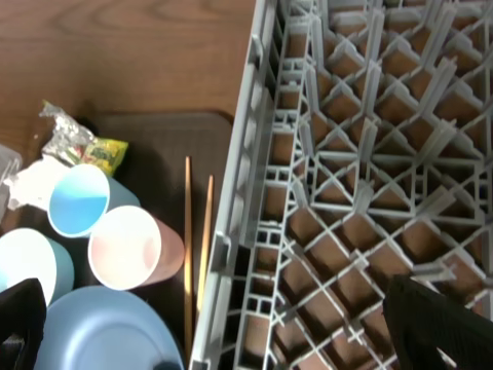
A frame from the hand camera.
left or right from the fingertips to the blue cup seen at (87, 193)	Left
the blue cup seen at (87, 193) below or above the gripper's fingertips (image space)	Above
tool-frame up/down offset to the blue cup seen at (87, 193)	0.10 m down
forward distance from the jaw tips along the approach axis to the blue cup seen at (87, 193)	0.27 m
